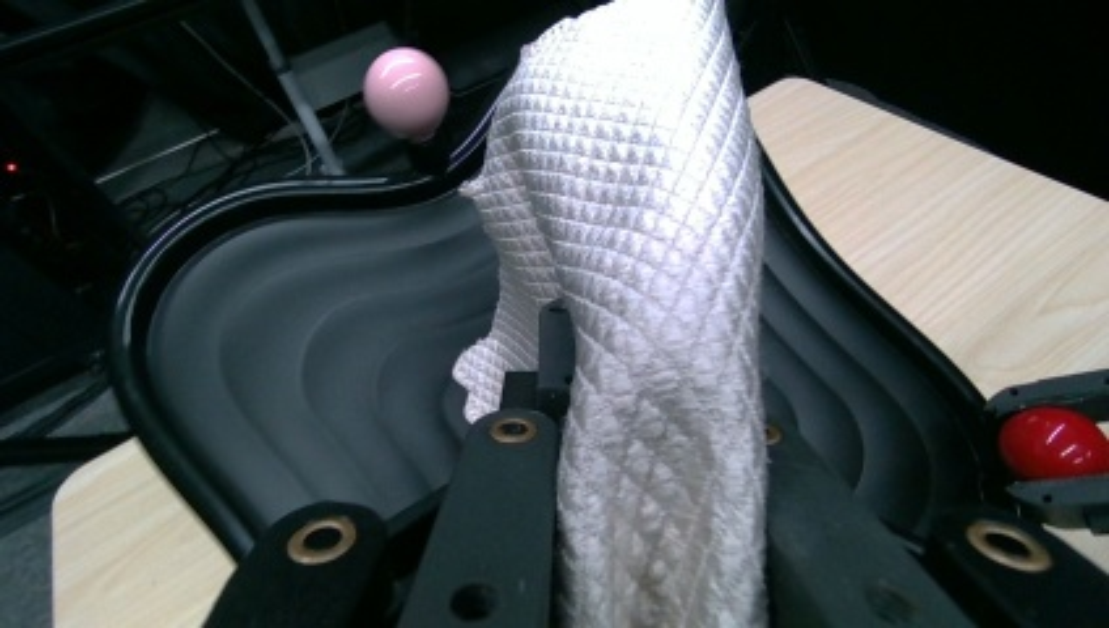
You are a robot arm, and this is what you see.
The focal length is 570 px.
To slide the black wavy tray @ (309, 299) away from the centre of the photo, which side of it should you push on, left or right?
right
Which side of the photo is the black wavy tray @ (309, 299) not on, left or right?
right
